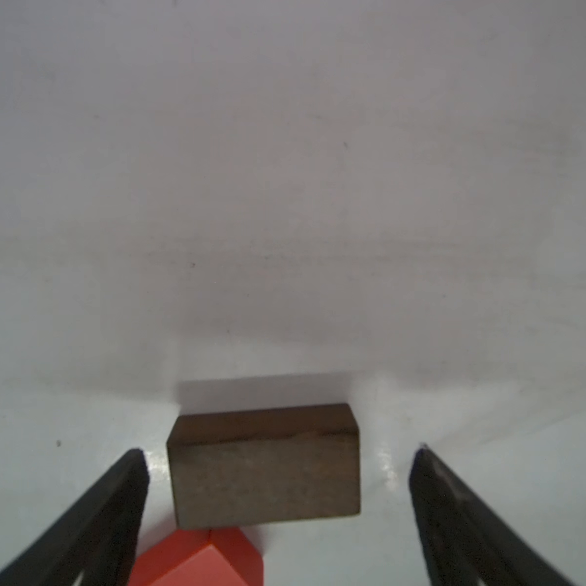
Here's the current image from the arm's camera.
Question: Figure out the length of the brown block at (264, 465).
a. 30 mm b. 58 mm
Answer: b

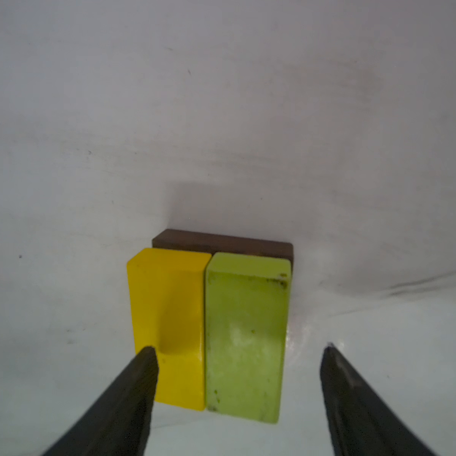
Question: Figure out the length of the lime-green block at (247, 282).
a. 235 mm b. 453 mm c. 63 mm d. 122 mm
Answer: c

